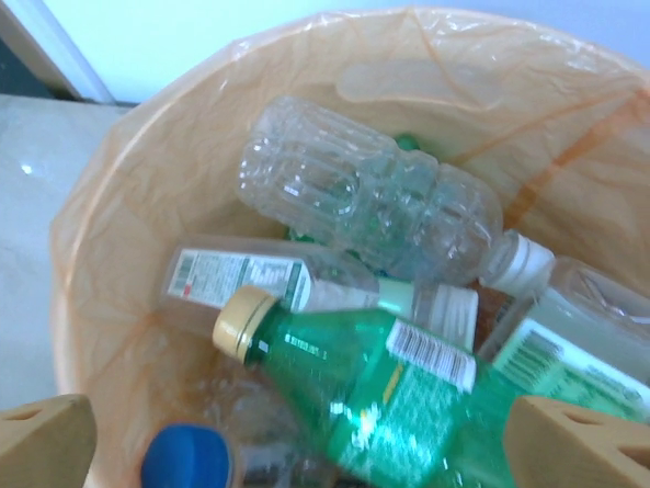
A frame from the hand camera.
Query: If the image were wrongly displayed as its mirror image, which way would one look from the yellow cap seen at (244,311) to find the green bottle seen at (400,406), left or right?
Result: left
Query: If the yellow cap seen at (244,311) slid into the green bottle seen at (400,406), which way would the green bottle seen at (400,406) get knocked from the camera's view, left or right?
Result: right
